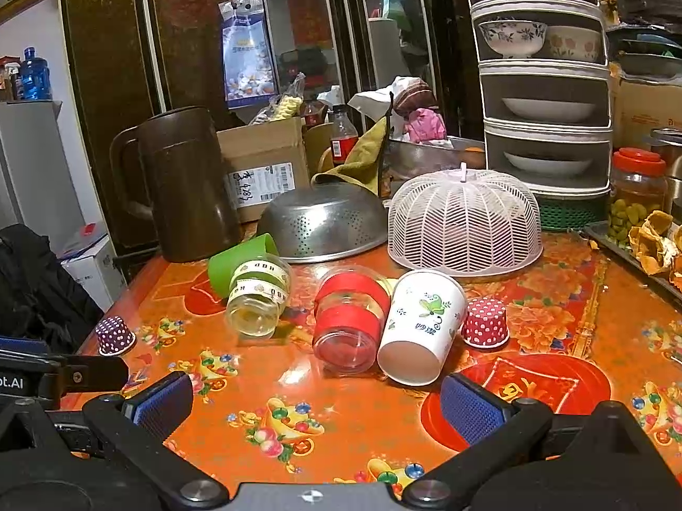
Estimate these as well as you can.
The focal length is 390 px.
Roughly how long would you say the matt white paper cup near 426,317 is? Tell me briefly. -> About 9.7 cm.
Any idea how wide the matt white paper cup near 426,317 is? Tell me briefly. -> Roughly 5.6 cm.
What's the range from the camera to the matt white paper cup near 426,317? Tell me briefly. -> About 28.8 cm from the camera.
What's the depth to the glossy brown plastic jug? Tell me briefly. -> That's 61.9 cm.
